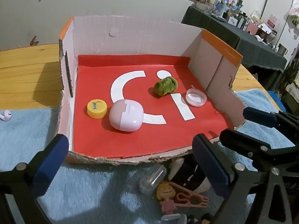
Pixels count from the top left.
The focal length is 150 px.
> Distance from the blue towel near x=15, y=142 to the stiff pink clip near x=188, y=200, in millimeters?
Straight line: 241 millimeters.
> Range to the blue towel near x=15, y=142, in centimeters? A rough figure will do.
Roughly 16 centimeters from the viewpoint.
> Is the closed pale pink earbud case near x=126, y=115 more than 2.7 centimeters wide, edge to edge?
Yes
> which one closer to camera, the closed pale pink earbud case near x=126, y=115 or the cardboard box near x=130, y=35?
The closed pale pink earbud case is closer to the camera.
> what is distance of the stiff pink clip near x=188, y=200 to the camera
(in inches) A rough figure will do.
5 inches or so.
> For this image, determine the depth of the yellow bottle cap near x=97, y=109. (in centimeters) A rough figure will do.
21 centimeters from the camera.
